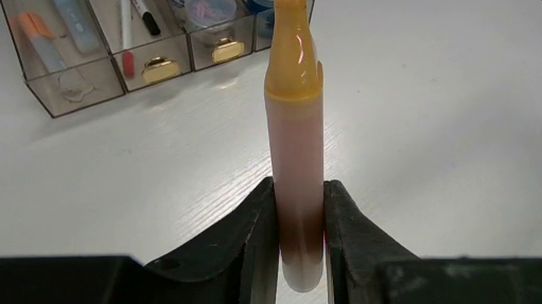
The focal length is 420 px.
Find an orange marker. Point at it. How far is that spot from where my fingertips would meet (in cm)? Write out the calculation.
Where the fingertips would meet: at (302, 186), depth: about 14.9 cm
Orange marker: at (293, 82), depth: about 9.3 cm
Ahead = object depth - fingertip depth = 9.3 - 14.9 = -5.6 cm
Right of the fingertips: about 0.0 cm
Down from the fingertips: about -3.0 cm
Distance = sqrt(ahead^2 + right^2 + down^2) = sqrt((-5.6)^2 + 0.0^2 + (-3.0)^2) = 6.4 cm
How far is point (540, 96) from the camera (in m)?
0.57
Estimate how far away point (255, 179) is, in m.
0.44
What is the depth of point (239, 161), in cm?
44.9
